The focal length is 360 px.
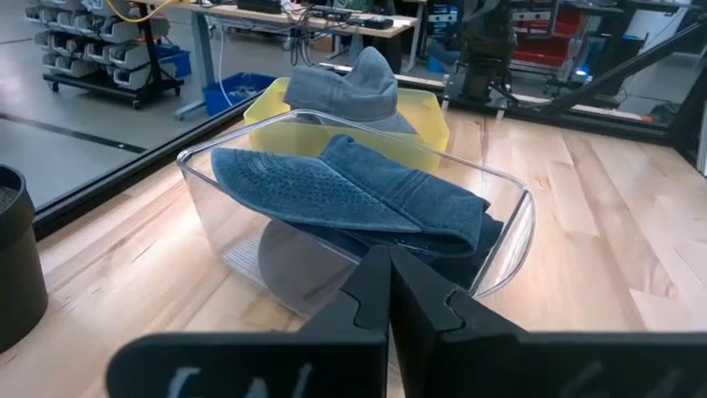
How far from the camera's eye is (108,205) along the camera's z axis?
38.6 centimetres

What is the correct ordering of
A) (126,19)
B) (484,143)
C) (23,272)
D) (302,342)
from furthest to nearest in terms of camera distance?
(126,19)
(484,143)
(23,272)
(302,342)

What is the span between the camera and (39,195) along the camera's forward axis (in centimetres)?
180.8

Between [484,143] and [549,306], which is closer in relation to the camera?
[549,306]

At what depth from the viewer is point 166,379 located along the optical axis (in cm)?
3.5

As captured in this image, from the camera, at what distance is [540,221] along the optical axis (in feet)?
1.400

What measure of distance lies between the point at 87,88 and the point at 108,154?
39.79 inches

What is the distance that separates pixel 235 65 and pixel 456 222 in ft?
12.254

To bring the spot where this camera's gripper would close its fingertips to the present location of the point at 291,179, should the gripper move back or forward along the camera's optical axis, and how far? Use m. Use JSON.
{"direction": "forward", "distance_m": 0.121}

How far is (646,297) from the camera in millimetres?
337

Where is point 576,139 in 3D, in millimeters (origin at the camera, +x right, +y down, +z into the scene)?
(410, -117, 663)

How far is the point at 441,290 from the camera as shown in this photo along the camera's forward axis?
0.075m

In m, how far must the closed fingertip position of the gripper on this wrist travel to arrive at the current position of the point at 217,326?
0.215

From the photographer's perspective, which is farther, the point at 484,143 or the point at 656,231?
the point at 484,143

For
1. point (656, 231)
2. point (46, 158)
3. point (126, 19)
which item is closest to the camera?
point (656, 231)

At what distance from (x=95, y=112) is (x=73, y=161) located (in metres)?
0.818

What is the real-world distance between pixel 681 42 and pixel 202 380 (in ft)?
2.776

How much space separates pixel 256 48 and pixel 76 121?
2.134m

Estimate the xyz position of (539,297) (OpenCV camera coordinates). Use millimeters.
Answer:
(169, 88, 328)

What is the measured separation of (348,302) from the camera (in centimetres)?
7.0

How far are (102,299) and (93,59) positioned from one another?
124.81 inches

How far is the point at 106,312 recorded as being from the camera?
274mm

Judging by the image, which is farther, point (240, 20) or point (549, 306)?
point (240, 20)

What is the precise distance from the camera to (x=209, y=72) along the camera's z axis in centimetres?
297.6

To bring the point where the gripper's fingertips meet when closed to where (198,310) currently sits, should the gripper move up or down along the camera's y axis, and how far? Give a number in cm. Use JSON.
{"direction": "down", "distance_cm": 6.6}

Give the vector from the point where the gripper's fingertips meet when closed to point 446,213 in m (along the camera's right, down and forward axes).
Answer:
(0.047, -0.012, 0.118)

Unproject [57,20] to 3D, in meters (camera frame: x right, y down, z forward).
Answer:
(-2.185, -1.332, 2.592)
